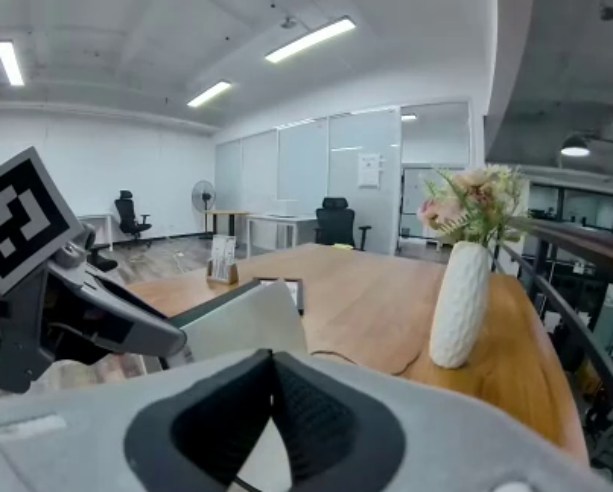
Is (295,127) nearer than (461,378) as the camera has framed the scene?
No

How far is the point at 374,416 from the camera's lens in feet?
0.20

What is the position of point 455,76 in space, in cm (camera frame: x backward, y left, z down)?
(-243.8, -207.1, -219.6)

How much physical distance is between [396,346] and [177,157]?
233.85 inches

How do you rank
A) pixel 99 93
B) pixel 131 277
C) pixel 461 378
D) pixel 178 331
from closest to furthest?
pixel 178 331 < pixel 461 378 < pixel 131 277 < pixel 99 93

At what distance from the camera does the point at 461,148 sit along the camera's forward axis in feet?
10.18

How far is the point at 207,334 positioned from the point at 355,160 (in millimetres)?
3688

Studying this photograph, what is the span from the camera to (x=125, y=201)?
3826mm

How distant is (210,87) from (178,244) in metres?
3.23

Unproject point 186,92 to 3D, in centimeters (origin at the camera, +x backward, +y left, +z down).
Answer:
(-411.0, 260.1, -348.8)

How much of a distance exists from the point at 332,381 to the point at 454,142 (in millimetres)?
4141

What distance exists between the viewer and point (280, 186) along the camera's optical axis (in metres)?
4.30

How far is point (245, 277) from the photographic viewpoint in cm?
73.0

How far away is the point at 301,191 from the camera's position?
404.7 centimetres

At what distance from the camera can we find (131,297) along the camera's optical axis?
17.9cm

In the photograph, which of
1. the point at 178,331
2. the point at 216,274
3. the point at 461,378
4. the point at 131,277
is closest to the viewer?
the point at 178,331

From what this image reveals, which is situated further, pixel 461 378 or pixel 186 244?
pixel 186 244

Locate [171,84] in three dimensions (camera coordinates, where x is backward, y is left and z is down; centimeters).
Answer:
(-374.4, 278.7, -348.6)

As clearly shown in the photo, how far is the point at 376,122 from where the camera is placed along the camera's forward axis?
3.24 m

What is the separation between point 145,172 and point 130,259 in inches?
87.23

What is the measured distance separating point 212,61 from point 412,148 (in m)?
3.84

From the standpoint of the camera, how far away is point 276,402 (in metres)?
0.10

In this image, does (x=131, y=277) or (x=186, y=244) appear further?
(x=186, y=244)
